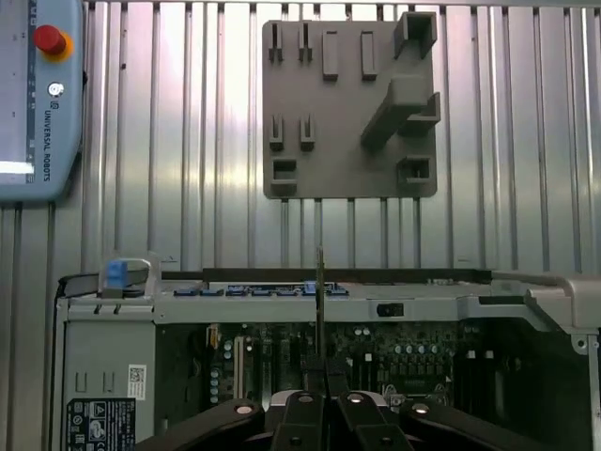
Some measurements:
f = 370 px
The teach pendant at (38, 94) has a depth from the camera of 0.413 metres.
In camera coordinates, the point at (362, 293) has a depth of 0.308 metres.
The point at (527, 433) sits 0.362 metres from the camera.
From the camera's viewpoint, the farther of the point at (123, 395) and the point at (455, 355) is the point at (455, 355).
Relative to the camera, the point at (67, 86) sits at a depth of 0.414 metres.
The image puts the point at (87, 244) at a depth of 0.438 metres.
